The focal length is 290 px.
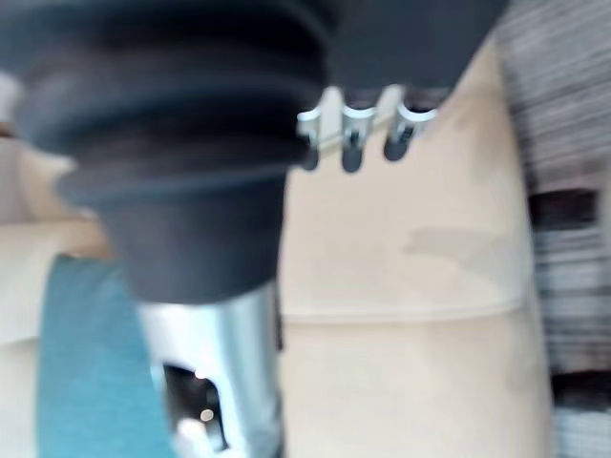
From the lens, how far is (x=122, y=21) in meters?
0.041

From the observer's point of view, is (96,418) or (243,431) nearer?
(243,431)

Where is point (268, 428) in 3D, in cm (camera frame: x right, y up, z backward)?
(-0.8, -5.2, -7.8)

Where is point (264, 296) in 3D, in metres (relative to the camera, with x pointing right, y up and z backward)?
(-0.008, -0.014, -0.068)

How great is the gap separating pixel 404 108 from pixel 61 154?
0.383 feet

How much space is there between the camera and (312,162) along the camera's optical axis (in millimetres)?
112

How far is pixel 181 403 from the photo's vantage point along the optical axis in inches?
2.70

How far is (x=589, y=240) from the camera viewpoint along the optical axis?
445mm

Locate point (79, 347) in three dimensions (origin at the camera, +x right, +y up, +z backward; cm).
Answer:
(-35.7, -17.9, -46.6)

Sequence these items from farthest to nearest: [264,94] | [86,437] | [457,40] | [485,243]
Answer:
1. [86,437]
2. [485,243]
3. [457,40]
4. [264,94]

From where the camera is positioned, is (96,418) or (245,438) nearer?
(245,438)

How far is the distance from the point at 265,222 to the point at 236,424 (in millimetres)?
54

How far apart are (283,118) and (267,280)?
35mm

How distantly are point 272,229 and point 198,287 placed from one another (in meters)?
0.020

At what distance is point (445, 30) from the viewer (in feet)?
0.232

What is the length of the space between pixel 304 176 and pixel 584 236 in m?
0.475

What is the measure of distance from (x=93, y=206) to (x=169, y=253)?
16mm

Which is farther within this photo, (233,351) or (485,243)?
(485,243)

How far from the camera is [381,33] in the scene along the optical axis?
6.8 cm

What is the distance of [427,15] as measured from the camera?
66 millimetres

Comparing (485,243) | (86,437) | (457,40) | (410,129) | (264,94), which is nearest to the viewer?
(264,94)

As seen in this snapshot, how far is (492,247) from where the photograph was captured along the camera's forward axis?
0.804ft

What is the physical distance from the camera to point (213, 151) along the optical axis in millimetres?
50
